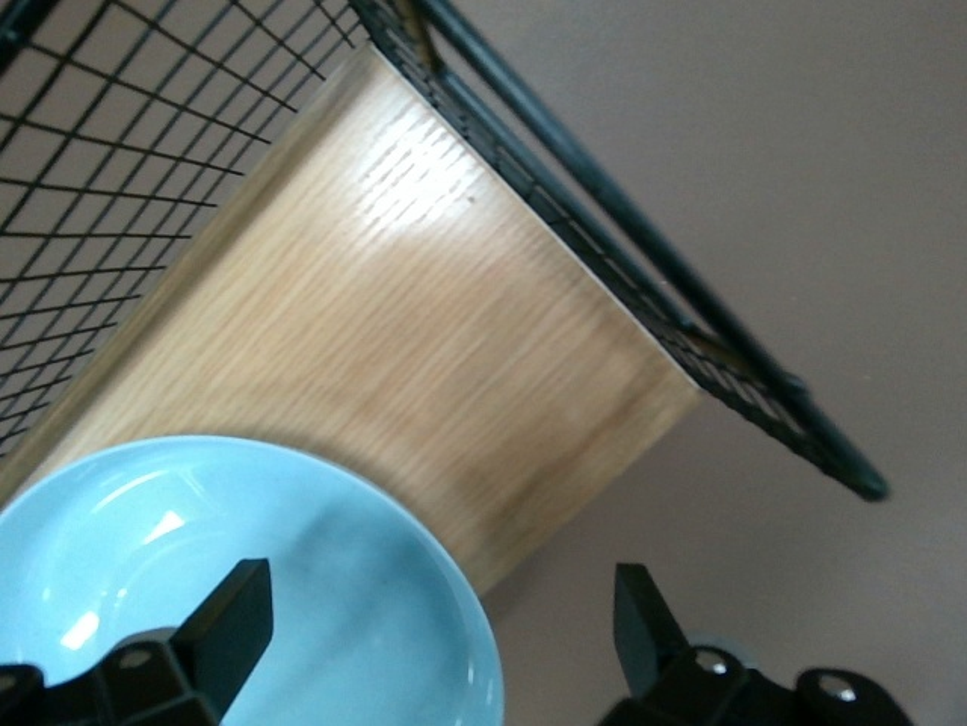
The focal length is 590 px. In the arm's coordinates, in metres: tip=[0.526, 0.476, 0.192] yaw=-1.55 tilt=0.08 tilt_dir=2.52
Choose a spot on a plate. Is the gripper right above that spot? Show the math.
Plate: at (123, 540)
Where the gripper would land: (460, 518)
Error right in the image ≈ -0.113 m
Error up in the image ≈ -0.005 m
Image right, in the arm's axes = (cos(yaw), sin(yaw)) = (cos(-1.55), sin(-1.55)) = (0.021, -1.000)
Image up, in the arm's axes = (-sin(yaw), cos(yaw)) = (1.000, 0.021)
Move = error right · image right + error up · image up = -0.113 · (0.021, -1.000) + (-0.005) · (1.000, 0.021) = (-0.007, 0.113) m
New position = tip + move = (0.526, 0.476) + (-0.007, 0.113) = (0.519, 0.589) m
Length of the move = √((-0.007)² + 0.113²) = 0.113 m
Lined up (within 0.02 m)? 0.113 ≥ 0.02, so no
